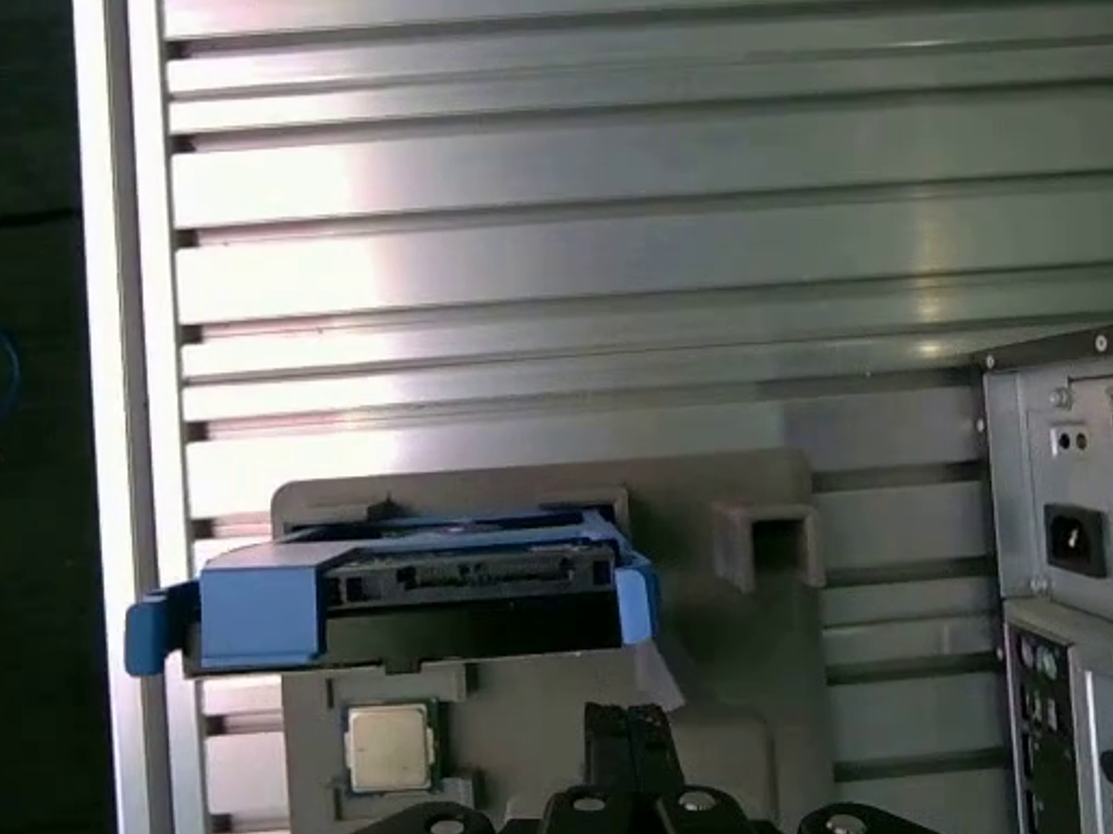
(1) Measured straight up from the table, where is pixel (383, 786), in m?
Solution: 0.021m
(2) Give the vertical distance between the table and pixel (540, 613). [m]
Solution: 0.156m
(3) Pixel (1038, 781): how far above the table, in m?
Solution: 0.029m
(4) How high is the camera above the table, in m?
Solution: 0.352m
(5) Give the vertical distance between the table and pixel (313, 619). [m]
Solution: 0.159m
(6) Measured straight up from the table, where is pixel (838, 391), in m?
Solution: 0.000m
